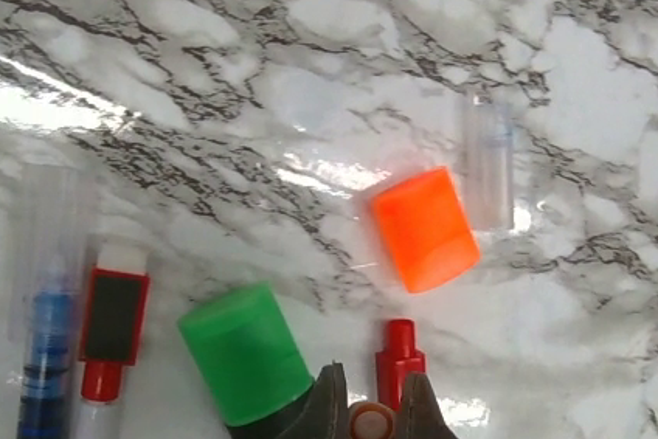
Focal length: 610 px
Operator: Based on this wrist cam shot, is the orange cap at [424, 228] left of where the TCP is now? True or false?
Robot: False
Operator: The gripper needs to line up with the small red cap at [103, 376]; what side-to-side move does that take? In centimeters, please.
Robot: From here, 7.0 cm to the left.
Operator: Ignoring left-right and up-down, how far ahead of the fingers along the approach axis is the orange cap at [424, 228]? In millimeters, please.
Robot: About 53 mm.
